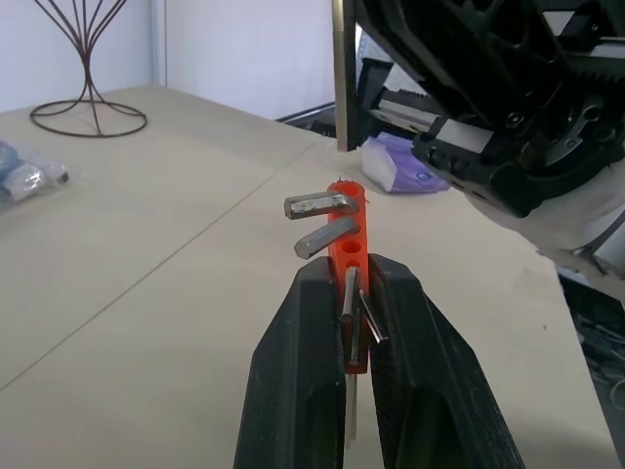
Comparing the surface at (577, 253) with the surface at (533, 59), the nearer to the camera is the surface at (533, 59).
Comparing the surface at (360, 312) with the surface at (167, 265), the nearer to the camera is the surface at (360, 312).
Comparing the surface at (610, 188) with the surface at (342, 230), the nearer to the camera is the surface at (342, 230).
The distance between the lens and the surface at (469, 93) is 9.7 centimeters.
